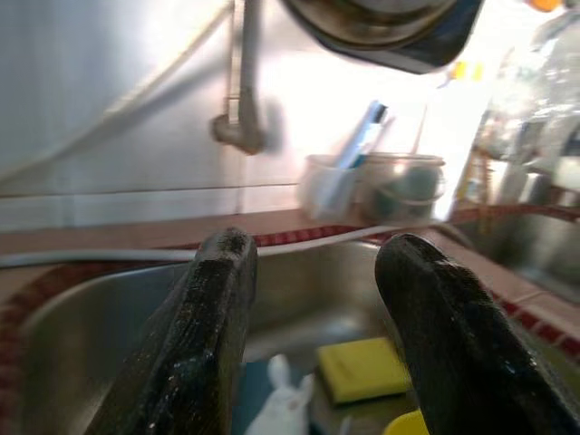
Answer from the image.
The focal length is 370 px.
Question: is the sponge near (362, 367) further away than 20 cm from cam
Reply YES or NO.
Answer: YES

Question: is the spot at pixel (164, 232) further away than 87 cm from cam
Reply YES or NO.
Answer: NO

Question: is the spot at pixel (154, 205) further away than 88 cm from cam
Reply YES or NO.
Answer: NO

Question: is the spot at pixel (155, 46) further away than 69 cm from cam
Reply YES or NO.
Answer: NO

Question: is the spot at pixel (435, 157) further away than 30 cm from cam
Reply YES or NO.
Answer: YES

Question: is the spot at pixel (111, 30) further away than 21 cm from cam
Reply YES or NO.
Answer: YES

